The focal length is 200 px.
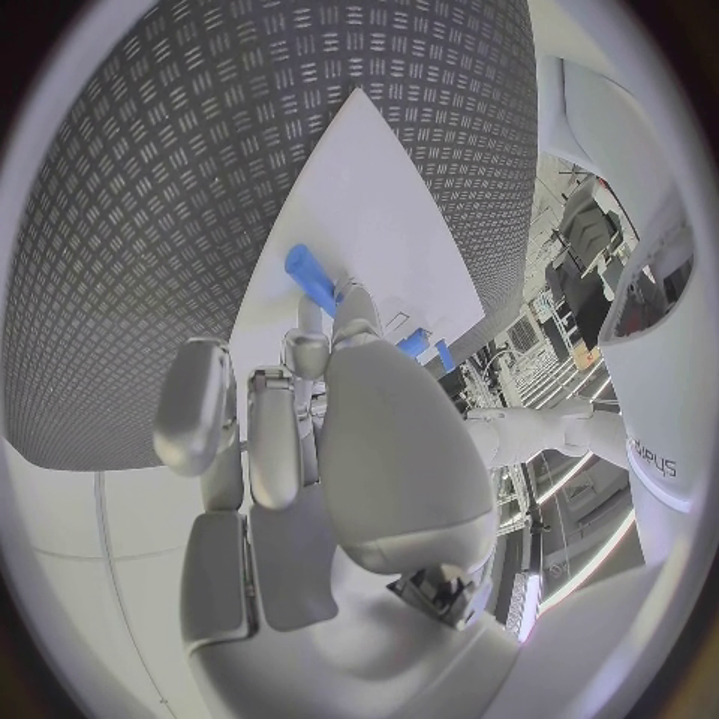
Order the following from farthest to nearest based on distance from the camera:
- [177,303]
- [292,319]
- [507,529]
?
[507,529]
[292,319]
[177,303]

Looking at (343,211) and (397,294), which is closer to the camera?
(343,211)

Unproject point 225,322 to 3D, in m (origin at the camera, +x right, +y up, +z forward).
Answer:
(-0.084, 0.019, 0.117)

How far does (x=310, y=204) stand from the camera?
0.083 meters

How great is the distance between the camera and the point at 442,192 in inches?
4.01

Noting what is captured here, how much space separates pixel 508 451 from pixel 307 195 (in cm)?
50.3

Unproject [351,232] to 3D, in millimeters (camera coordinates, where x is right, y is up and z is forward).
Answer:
(-1, 56, 103)

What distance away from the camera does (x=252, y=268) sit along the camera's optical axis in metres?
0.098

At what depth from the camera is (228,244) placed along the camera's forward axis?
0.082 metres

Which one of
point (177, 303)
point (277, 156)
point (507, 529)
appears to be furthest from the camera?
point (507, 529)

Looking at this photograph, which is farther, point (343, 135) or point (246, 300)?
point (246, 300)

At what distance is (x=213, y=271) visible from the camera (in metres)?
0.088

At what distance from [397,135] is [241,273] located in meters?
0.096

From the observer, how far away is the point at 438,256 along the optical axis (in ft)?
0.480

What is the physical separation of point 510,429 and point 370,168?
0.481 m

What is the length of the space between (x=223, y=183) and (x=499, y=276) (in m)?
0.304

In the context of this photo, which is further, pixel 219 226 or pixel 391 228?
pixel 391 228

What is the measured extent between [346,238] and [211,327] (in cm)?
9.7

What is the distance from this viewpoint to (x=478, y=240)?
149 millimetres

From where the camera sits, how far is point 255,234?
0.278ft

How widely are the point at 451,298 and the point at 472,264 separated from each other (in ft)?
0.140

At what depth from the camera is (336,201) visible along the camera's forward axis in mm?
87

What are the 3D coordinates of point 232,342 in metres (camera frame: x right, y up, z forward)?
(-0.086, 0.009, 0.130)
